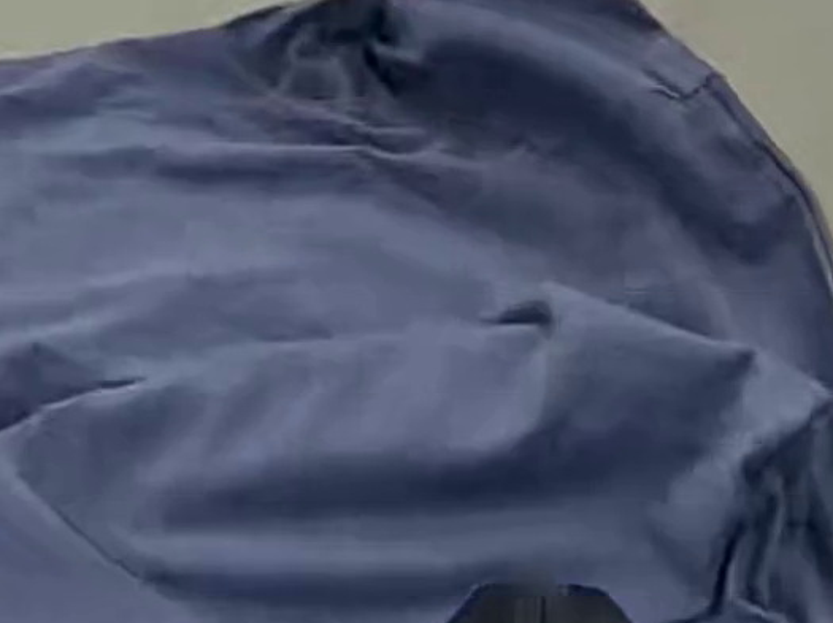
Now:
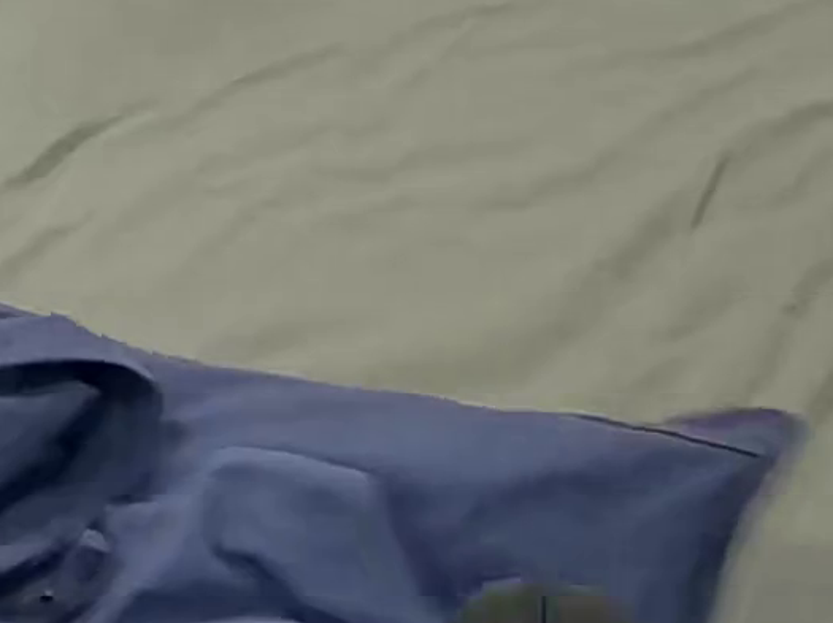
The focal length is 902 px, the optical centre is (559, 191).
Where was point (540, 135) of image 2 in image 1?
[21, 60]
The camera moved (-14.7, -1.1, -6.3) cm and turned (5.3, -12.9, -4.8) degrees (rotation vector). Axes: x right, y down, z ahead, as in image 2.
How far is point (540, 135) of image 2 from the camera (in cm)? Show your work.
In image 1: (21, 60)
Lens distortion: too large to triangulate
Estimated depth ≈ 48.6 cm
